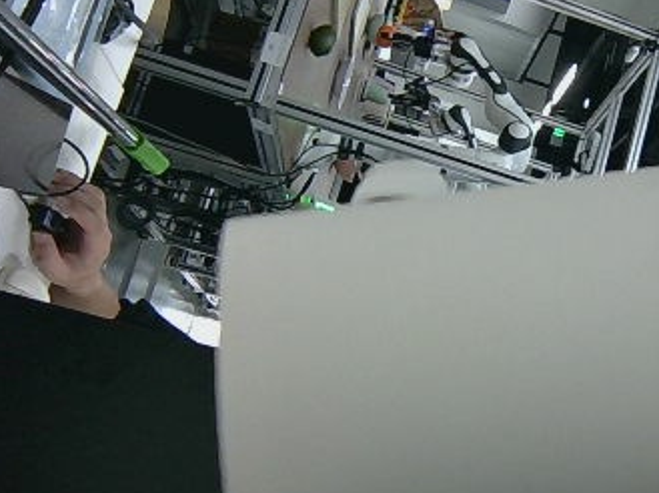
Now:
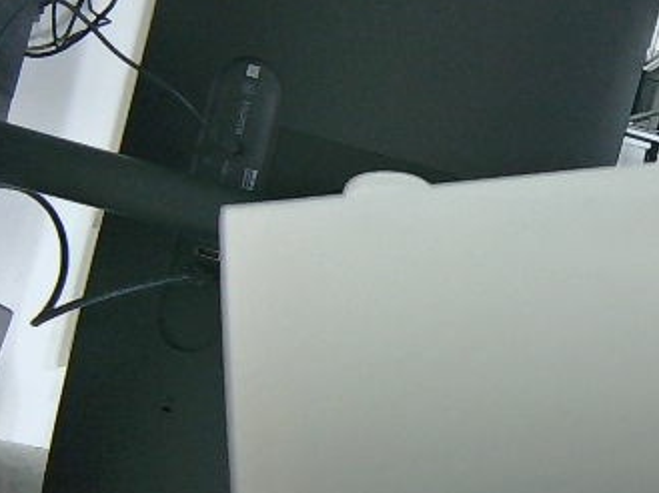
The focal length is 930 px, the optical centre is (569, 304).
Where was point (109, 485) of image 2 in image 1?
out of view
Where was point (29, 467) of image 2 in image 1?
out of view
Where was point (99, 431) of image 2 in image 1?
out of view
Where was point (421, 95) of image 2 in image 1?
out of view
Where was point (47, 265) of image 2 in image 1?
out of view
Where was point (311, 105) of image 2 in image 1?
out of view
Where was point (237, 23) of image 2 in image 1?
out of view
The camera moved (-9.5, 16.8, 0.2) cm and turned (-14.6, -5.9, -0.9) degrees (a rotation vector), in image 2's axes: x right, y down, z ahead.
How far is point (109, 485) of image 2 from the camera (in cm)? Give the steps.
Same point in image 1: out of view, so can't triangulate
Estimated depth ≈ 62.3 cm
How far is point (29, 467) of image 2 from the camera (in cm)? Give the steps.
Same point in image 1: out of view, so can't triangulate
Estimated depth ≈ 70.0 cm
